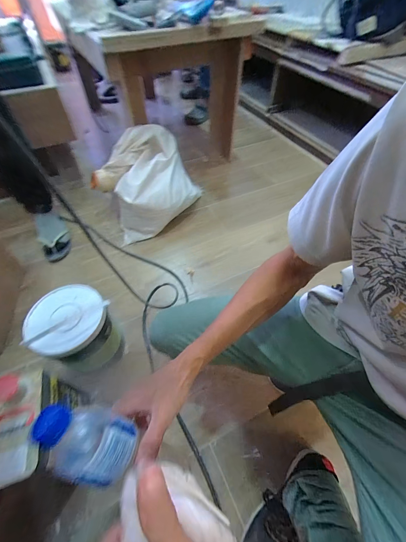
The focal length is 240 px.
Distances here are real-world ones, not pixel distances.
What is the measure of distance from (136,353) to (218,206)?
0.733 metres

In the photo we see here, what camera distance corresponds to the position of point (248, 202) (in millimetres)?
1136

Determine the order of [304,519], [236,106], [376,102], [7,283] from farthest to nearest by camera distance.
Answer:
1. [236,106]
2. [376,102]
3. [7,283]
4. [304,519]

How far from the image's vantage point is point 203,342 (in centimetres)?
34.5

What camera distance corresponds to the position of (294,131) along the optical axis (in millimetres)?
1521

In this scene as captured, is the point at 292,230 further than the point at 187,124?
No

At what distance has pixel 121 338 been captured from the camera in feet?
2.312

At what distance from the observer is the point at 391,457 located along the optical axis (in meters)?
0.288

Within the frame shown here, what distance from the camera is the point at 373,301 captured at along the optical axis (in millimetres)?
246

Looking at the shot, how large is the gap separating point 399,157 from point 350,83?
144.3 centimetres

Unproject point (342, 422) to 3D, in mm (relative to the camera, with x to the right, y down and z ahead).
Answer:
(199, 216, 337)

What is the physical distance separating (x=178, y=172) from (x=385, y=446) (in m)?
0.981

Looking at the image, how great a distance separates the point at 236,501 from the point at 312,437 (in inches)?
9.23

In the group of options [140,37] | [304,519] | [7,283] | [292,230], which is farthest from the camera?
[7,283]

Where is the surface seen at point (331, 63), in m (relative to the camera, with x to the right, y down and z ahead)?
(0.614, -0.994, 1.134)

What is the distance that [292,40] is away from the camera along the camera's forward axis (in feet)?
4.257

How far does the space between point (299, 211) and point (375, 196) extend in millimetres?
115

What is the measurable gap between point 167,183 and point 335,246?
81.0 cm

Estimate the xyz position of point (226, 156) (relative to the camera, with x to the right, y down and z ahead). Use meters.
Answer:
(0.139, -0.664, 1.375)

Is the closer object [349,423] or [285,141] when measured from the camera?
[349,423]

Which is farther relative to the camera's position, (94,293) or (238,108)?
(238,108)

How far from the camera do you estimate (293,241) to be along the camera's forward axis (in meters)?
0.326

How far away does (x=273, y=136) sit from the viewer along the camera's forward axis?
1.535 m
